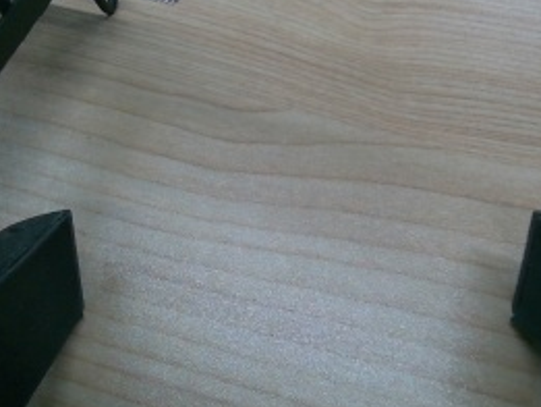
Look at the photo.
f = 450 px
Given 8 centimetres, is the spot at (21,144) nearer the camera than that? No
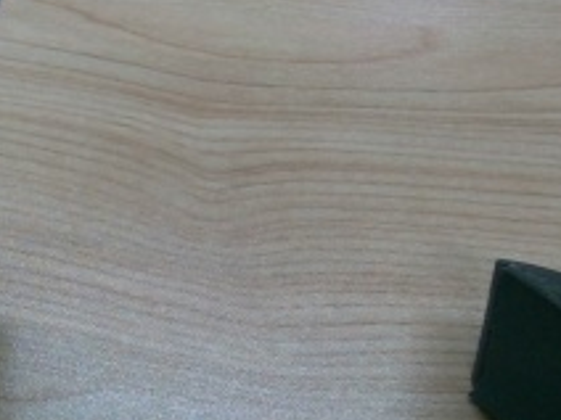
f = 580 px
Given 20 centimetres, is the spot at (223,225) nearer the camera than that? Yes
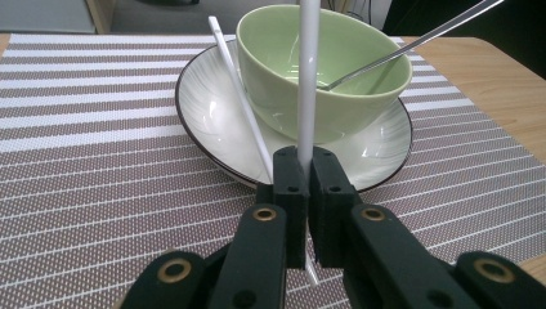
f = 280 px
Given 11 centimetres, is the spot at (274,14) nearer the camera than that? No
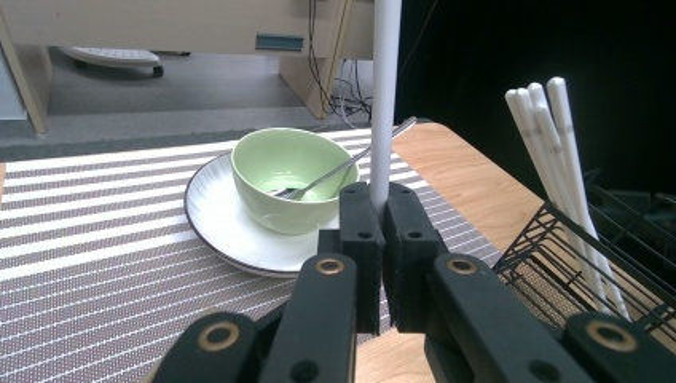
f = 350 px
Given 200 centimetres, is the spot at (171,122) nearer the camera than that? Yes
